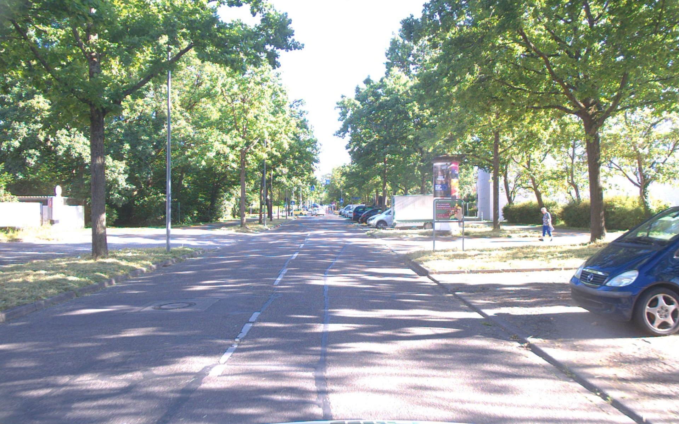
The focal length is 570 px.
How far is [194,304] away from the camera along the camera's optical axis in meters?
9.49

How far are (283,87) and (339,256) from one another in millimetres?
25500

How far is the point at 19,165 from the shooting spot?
123ft

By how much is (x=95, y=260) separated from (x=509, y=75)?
1608cm

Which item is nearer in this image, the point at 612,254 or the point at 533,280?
the point at 612,254

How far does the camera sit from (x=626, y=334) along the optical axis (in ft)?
23.2

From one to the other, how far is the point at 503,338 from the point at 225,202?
6513 centimetres

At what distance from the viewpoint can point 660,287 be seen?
23.0 feet

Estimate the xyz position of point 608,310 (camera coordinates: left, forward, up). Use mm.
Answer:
(-3485, 7378, -1215)

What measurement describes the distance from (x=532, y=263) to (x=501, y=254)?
2.14 m

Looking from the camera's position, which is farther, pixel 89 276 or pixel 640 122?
pixel 640 122

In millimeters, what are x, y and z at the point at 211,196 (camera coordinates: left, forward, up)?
(13537, 60661, 1548)

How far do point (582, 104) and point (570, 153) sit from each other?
20.5m

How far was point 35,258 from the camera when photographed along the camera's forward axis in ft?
59.1

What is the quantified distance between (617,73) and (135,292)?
14.7 metres

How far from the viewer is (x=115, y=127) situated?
40.6 m

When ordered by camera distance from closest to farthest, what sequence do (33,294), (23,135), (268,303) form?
1. (268,303)
2. (33,294)
3. (23,135)

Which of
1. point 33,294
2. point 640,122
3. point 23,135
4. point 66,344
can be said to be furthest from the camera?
point 23,135

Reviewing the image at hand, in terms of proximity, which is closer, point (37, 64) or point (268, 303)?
point (268, 303)

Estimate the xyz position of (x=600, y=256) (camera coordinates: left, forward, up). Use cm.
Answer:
(-376, 821, -61)

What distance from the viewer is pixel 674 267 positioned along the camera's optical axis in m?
7.02

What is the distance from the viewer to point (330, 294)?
10.6m

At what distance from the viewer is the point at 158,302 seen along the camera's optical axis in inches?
393
